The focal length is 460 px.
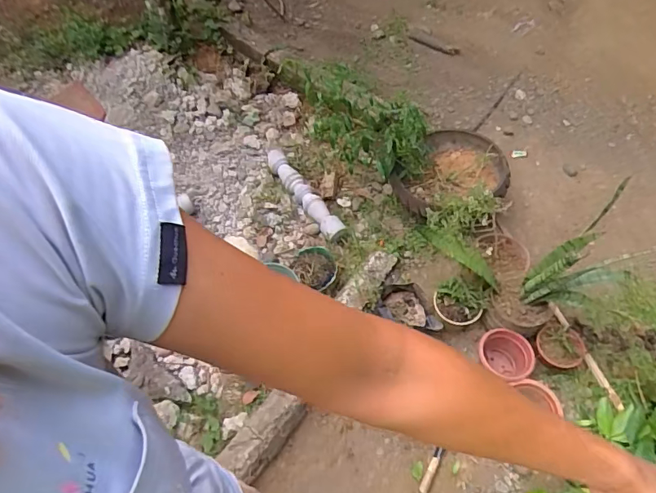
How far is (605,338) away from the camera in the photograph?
1.394m

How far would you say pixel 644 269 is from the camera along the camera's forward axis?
1.547 metres

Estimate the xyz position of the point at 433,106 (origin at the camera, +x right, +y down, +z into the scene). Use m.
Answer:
(0.456, -0.606, 1.989)

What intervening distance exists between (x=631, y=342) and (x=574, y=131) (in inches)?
38.05

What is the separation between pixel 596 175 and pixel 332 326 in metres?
1.863

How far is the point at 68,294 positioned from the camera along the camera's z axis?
0.183 m

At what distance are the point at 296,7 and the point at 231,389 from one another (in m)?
1.736

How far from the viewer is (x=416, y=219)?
1.624 meters

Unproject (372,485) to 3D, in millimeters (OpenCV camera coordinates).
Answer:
(120, 652, 1256)

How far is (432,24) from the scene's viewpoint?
92.64 inches

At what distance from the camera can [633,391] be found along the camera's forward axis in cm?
126.4

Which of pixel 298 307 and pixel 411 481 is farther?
pixel 411 481

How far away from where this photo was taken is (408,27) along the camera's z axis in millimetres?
2300

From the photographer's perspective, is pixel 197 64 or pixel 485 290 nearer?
pixel 485 290

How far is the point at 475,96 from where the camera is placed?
2044 millimetres

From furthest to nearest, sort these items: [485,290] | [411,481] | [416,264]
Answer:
1. [416,264]
2. [485,290]
3. [411,481]

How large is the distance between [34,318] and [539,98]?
2.277 meters

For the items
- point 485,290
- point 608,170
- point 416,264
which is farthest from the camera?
point 608,170

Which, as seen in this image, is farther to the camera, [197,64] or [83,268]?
[197,64]

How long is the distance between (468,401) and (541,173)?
172.3 cm

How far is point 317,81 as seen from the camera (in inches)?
53.33

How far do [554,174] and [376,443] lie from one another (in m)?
1.244

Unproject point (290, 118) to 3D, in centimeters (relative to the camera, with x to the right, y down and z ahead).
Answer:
(-15.6, -53.2, 191.2)
